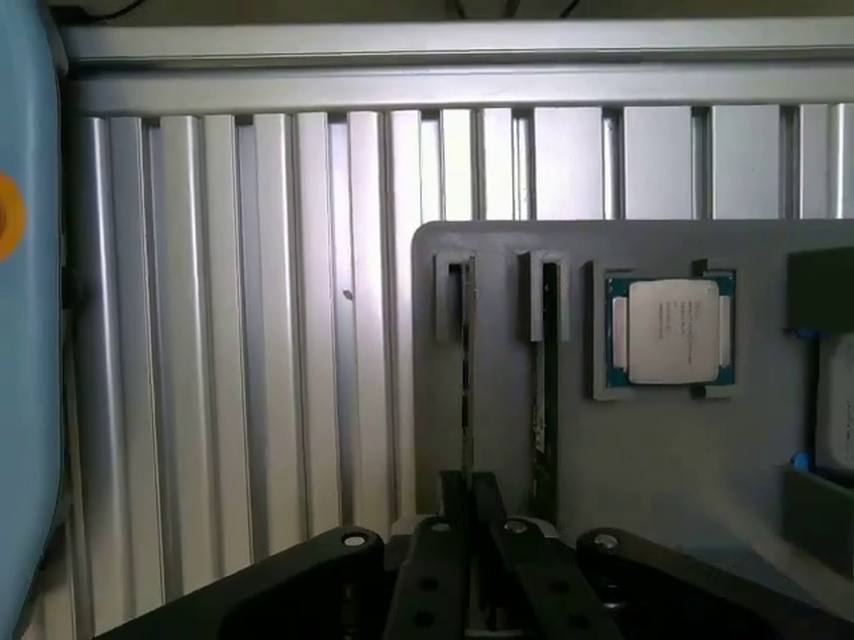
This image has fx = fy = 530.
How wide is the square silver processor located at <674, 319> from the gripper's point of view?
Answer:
1.5in
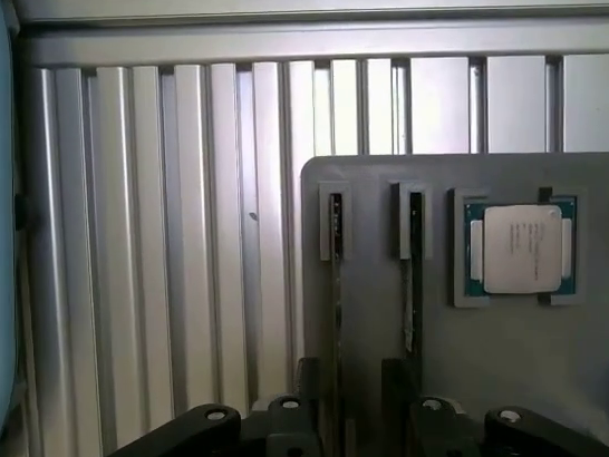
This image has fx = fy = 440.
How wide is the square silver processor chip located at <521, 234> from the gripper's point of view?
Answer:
1.5in
